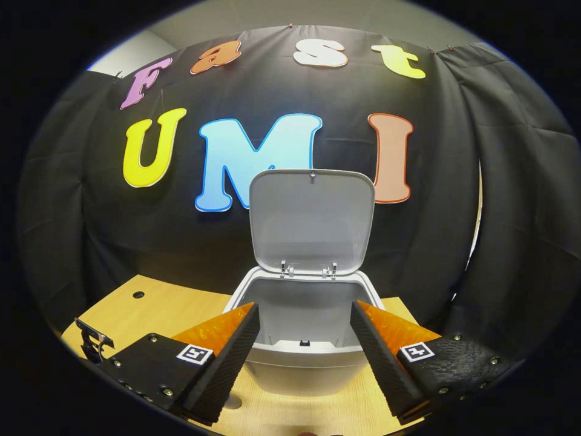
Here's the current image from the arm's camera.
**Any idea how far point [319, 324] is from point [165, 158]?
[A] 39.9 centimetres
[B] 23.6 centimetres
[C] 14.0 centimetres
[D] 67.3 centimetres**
D

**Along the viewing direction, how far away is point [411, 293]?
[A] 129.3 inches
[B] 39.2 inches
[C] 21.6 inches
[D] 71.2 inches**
C

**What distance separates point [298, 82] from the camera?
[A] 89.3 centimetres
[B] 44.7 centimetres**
B

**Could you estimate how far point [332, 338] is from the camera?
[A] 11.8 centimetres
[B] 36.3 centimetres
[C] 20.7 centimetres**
B

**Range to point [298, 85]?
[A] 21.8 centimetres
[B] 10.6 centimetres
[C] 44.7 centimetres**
C

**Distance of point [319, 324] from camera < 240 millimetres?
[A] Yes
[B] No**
B

